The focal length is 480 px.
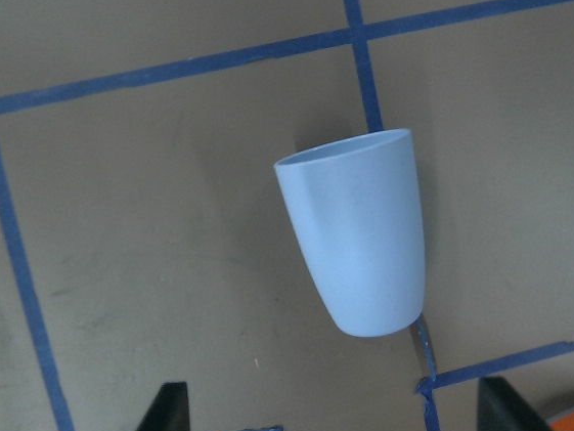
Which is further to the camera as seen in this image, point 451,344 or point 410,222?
point 451,344

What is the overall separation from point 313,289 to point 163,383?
0.380 feet

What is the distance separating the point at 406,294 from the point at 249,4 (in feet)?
0.656

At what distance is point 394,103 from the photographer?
30.9 cm

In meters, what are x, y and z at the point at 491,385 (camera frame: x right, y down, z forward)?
(0.059, 0.049, 0.135)

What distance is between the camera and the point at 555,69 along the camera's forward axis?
0.316m

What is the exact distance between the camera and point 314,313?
0.316 meters

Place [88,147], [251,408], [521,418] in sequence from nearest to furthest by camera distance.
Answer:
[521,418], [88,147], [251,408]

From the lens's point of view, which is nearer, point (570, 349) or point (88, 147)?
point (88, 147)

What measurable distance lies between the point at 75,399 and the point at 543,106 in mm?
365

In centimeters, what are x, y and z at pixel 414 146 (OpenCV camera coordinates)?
(8.4, -4.5, 31.3)

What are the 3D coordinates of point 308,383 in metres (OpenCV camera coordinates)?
(0.014, 0.113, 0.319)

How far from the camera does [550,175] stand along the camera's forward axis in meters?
0.321

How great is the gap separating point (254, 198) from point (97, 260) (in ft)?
0.349

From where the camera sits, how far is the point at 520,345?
0.329m

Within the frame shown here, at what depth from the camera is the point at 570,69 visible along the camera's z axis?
317 mm

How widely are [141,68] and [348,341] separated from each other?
0.221m

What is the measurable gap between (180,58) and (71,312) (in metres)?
0.174

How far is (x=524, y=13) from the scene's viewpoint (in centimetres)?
31.1

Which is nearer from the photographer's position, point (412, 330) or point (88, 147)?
point (88, 147)

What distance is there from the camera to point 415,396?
32.6 centimetres

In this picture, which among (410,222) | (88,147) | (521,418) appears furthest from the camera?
(88,147)

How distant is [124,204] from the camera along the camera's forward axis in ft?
0.986
